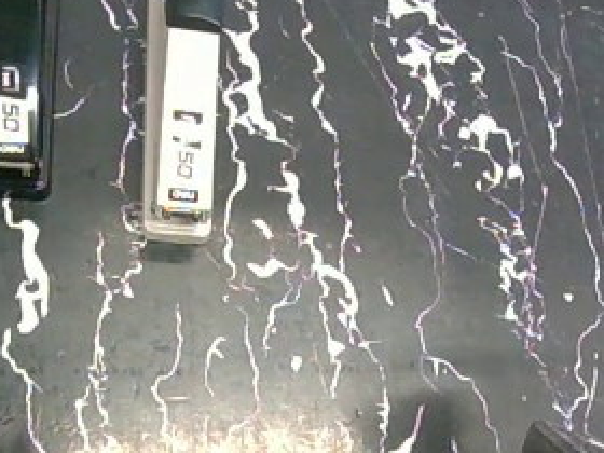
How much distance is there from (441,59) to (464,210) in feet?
0.295

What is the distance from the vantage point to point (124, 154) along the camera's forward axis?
41.0 centimetres

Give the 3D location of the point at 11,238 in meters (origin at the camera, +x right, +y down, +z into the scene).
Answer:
(-0.130, 0.006, 0.380)

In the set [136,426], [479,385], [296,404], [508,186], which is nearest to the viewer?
[136,426]

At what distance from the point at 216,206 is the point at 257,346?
7.2 centimetres

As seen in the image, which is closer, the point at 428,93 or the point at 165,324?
the point at 165,324

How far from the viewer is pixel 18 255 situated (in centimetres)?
37.7

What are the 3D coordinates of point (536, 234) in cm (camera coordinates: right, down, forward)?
(12.5, 0.5, 45.7)

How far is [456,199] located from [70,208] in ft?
0.646

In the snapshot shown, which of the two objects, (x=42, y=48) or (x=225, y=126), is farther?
(x=225, y=126)

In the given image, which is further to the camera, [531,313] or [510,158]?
[510,158]

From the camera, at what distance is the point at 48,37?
1.356ft

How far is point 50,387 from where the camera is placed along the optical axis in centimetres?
35.8

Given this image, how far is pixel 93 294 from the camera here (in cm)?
38.0

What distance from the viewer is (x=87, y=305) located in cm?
37.7

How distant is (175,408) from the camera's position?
1.211ft

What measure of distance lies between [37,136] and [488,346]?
23.6cm

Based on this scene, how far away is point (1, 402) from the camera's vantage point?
351mm

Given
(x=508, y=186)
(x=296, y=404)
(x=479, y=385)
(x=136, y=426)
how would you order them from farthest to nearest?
(x=508, y=186)
(x=479, y=385)
(x=296, y=404)
(x=136, y=426)

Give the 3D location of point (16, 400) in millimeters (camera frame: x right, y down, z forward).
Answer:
(-122, 74, 353)

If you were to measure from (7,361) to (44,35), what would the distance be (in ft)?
0.476

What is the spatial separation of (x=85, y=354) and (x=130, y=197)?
3.12 inches

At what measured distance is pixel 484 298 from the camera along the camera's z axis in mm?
433
